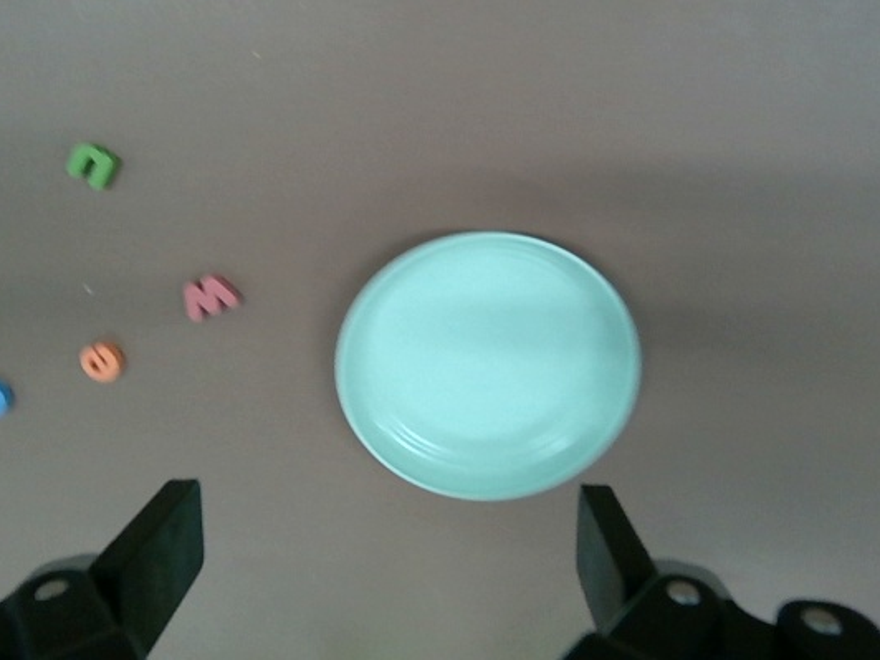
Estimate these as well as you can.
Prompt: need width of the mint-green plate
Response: roughly 0.199 m

